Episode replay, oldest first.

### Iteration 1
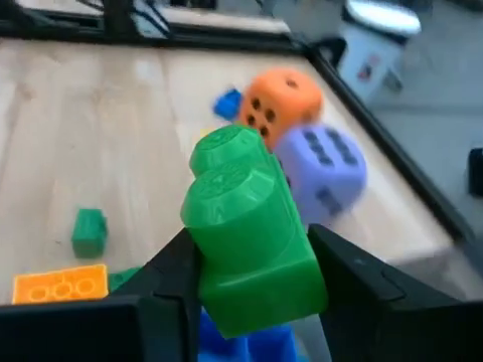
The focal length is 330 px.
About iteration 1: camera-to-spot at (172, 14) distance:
61.5 centimeters.
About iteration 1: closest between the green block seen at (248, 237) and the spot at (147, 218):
The green block seen at (248, 237).

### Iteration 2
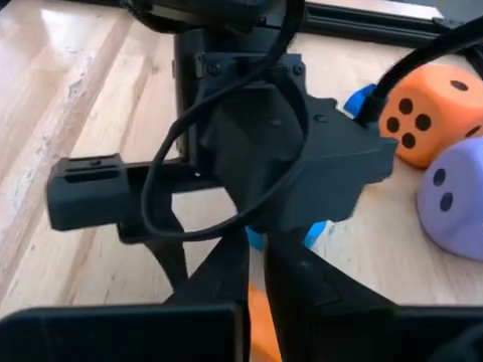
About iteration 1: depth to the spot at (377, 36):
188.3 centimeters.
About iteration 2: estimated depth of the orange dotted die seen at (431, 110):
31.6 centimeters.
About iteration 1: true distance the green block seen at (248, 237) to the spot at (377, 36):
213.2 centimeters.
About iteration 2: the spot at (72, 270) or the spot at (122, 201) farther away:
The spot at (72, 270).
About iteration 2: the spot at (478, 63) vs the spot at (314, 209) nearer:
The spot at (314, 209).
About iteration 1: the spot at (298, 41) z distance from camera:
65.0 centimeters.
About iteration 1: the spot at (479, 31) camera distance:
439.3 centimeters.
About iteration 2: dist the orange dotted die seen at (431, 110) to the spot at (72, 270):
34.3 centimeters.
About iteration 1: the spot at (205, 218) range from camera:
7.9 centimeters.
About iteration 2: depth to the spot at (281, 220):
11.6 centimeters.
